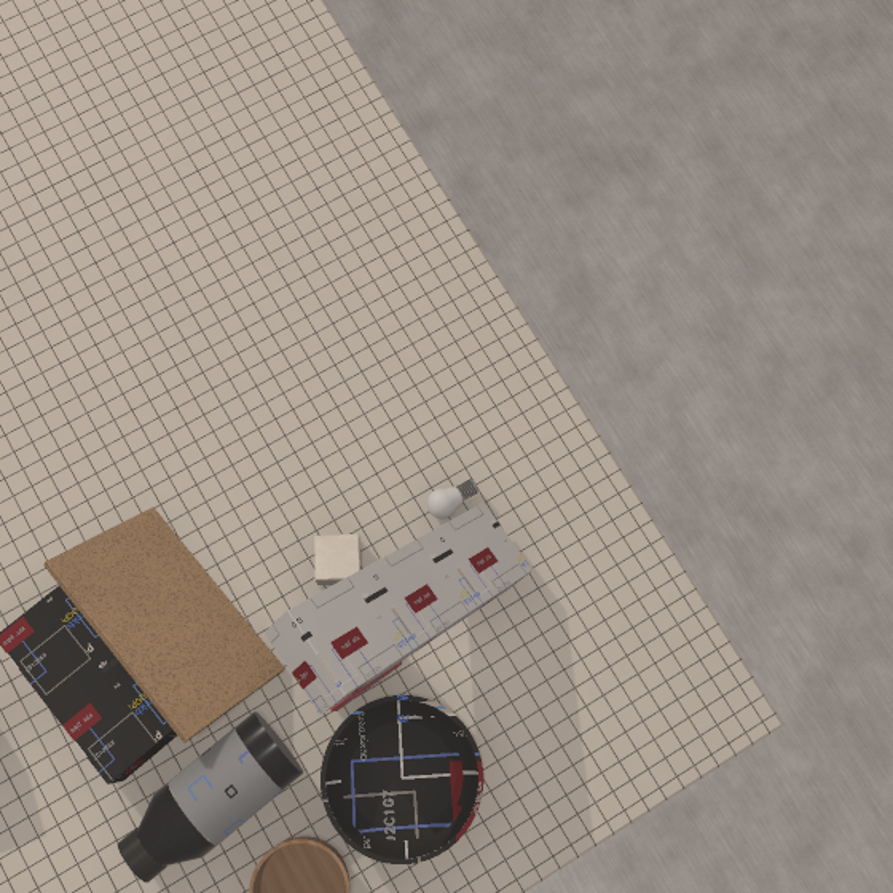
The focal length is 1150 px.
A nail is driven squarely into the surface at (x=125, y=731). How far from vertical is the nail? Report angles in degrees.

0

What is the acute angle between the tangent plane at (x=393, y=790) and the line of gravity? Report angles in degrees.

90

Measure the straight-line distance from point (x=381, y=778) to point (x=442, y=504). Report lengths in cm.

17.8

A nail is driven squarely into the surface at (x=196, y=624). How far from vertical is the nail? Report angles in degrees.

39

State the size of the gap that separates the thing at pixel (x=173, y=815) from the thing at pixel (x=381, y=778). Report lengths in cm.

1.2

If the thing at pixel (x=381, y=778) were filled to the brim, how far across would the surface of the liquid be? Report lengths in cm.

9.3

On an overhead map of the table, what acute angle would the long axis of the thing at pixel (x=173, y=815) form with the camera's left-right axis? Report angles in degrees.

40

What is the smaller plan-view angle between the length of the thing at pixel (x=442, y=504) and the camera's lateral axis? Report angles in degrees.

30

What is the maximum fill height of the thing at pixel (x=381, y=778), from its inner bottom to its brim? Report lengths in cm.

2.7

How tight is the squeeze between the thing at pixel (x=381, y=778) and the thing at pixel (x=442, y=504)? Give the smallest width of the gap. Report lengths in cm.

11.8

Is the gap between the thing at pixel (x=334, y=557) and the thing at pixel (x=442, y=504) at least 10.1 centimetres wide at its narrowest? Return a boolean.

False

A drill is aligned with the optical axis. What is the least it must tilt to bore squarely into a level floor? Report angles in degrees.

14

